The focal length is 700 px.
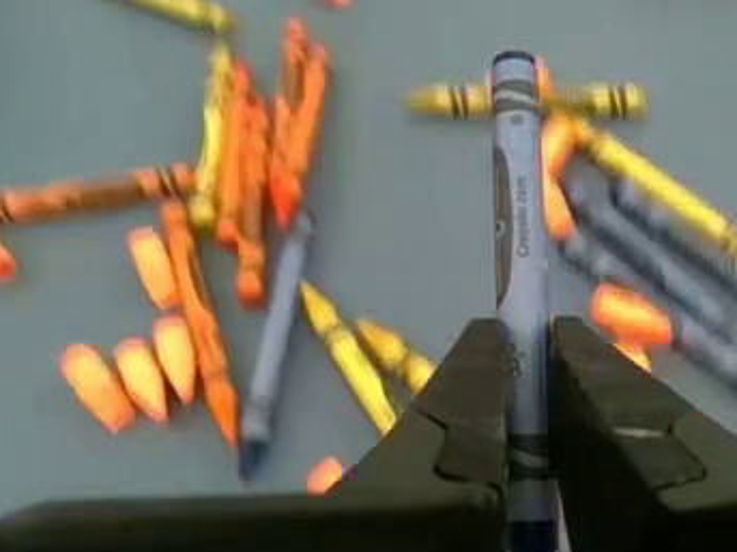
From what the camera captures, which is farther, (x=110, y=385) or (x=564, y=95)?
(x=564, y=95)

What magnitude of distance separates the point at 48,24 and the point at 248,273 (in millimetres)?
182

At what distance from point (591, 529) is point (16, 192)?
262mm

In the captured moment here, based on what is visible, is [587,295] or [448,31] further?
[448,31]

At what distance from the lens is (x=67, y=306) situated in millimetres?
249

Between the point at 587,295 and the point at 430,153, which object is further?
the point at 430,153

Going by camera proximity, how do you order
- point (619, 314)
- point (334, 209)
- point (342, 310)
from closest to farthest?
point (619, 314)
point (342, 310)
point (334, 209)

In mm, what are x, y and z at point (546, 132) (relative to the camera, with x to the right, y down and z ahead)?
(67, -54, 252)

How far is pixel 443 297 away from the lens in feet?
0.754

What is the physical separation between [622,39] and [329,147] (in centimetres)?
13.2

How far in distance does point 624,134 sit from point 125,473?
20.4 cm

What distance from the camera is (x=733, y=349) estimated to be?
0.654 feet

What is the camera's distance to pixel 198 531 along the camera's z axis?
0.036 meters

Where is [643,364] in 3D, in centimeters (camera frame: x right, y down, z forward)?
(8.3, 2.7, 20.4)

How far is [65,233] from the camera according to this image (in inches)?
10.47

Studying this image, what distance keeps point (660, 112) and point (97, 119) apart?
0.225 m

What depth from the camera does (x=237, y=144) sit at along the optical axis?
26.6 cm

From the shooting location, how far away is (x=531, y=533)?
3.66 inches

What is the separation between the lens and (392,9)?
309 millimetres

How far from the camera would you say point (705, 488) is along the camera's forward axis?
0.188 feet

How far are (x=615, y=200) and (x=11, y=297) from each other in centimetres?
21.0

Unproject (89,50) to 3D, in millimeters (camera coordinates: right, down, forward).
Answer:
(-121, -99, 319)

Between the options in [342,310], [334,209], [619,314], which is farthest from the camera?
[334,209]
